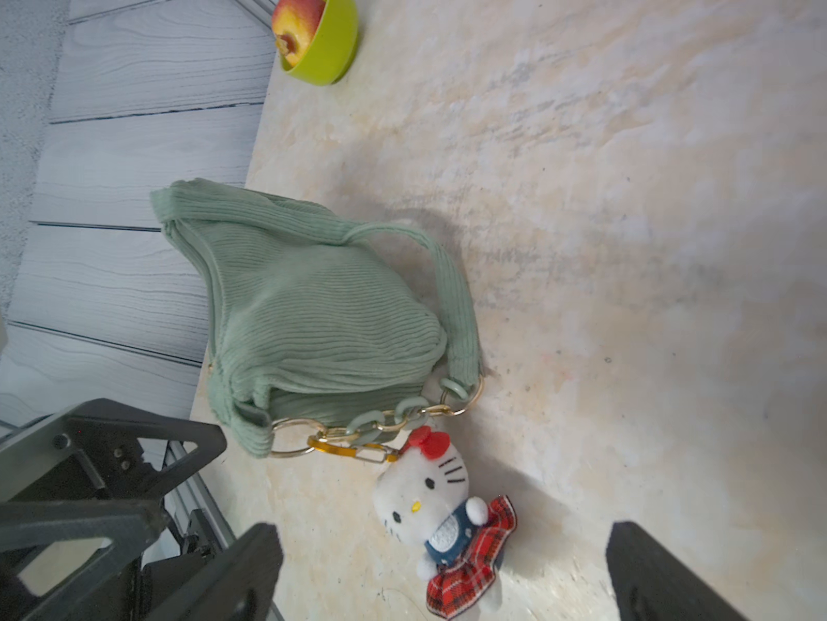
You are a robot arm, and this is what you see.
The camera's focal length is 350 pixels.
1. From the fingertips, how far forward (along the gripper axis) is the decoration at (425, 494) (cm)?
5.8 centimetres
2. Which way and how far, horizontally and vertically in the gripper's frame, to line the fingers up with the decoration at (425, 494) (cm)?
left 1.0 centimetres; down 5.8 centimetres
